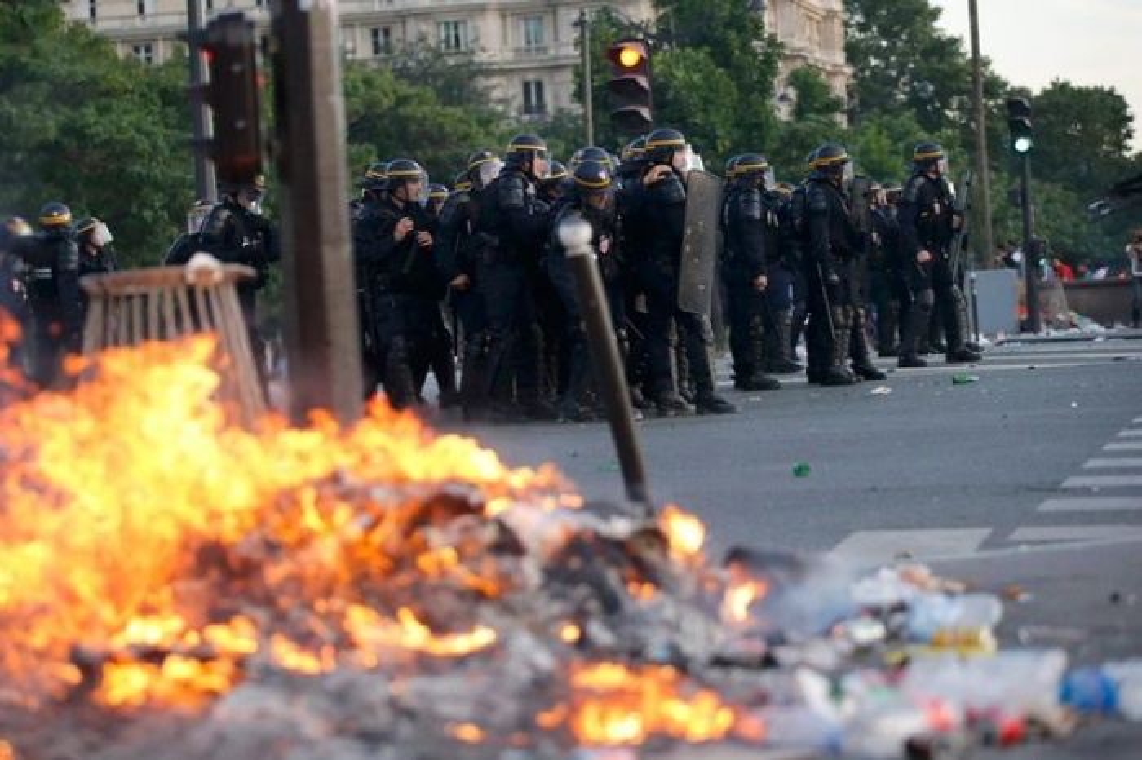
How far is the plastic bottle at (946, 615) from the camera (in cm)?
868.0
